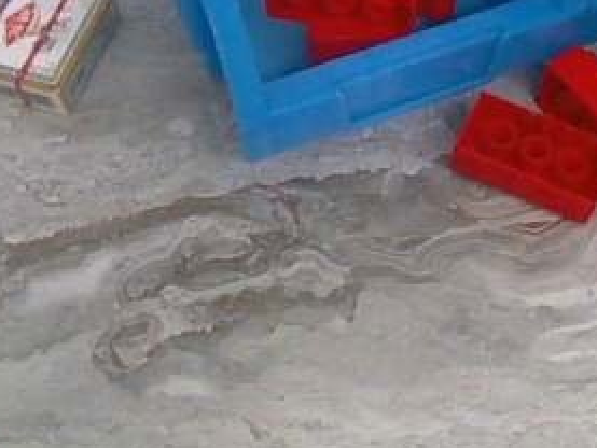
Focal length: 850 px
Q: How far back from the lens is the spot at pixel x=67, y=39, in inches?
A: 15 inches
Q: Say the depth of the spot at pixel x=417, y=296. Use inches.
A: 14 inches
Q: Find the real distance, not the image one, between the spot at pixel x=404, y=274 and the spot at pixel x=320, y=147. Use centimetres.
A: 7 centimetres
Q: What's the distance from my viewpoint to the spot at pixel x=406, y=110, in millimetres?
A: 358 millimetres
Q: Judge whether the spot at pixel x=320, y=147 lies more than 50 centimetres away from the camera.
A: No
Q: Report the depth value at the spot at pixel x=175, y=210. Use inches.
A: 14 inches
